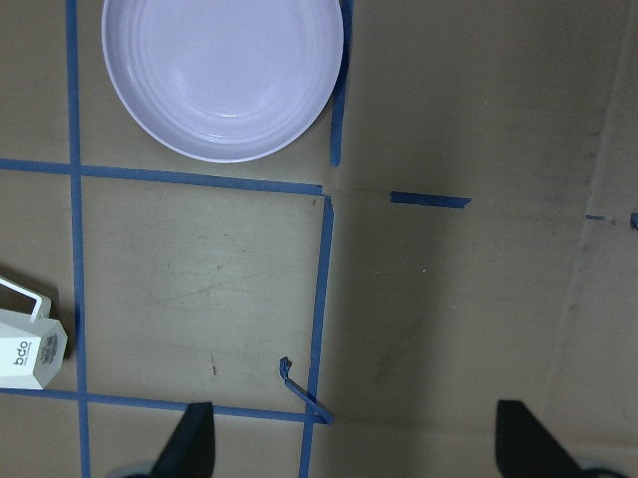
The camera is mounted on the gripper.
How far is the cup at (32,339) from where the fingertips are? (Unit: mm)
That's about 373 millimetres.
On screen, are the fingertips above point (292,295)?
No.
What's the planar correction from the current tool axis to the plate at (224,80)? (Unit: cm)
Move the gripper 9.8 centimetres left and 17.2 centimetres up.
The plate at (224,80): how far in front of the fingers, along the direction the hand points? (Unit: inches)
I'd say 10.4 inches.
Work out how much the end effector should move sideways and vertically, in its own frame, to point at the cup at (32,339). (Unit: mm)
In gripper coordinates, pointing the fingers straight at the cup at (32,339) calls for a shift of 272 millimetres left and 57 millimetres down.
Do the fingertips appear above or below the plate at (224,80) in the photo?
In the photo, the fingertips are below the plate at (224,80).
